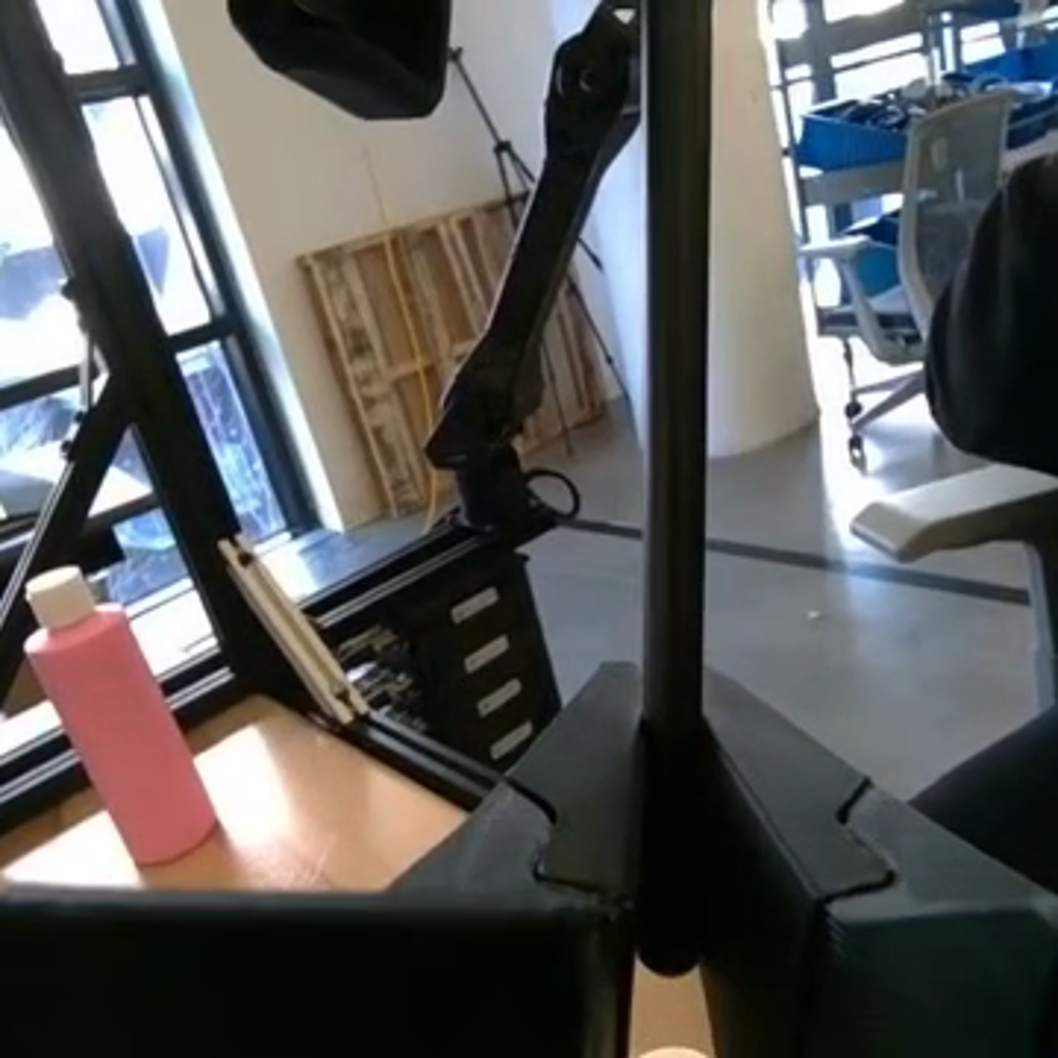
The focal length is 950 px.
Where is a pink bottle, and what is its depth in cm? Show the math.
Position in the image: (86, 650)
Opposite edges: (45, 573), (184, 851)
Apparent span = √((184 − 45)² + (851 − 573)²) = 311 px
True span ≈ 16.6 cm
Depth = focal length × true span ÷ apparent span = 950 × 16.6 ÷ 311 = 50.7 cm
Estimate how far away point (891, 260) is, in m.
3.21
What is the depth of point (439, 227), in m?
3.60
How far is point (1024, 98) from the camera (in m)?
3.22
